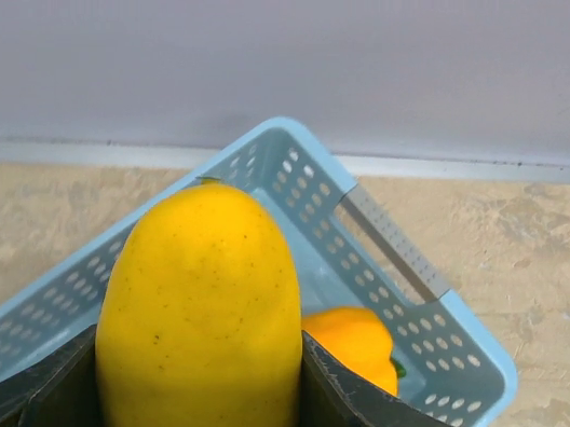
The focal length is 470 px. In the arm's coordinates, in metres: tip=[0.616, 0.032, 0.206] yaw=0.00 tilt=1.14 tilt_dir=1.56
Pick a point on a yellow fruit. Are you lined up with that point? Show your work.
Yellow fruit: at (200, 312)
Spot straight below the gripper: (201, 337)
Error right in the image ~ 0.001 m
Error up in the image ~ -0.001 m
Image right, in the arm's axes = (cos(yaw), sin(yaw)) = (cos(0.00), sin(0.00)) = (1.000, 0.000)
Image up, in the arm's axes = (-sin(yaw), cos(yaw)) = (0.000, 1.000)
Move = error right * image right + error up * image up = 0.001 * (1.000, 0.000) + (-0.001) * (0.000, 1.000) = (0.001, -0.001) m
New position = tip + move = (0.616, 0.032) + (0.001, -0.001) = (0.617, 0.031) m
Length of the move = sqrt(0.001**2 + (-0.001)**2) = 0.001 m
Lined up (within 0.02 m)? 0.001 < 0.02, so yes
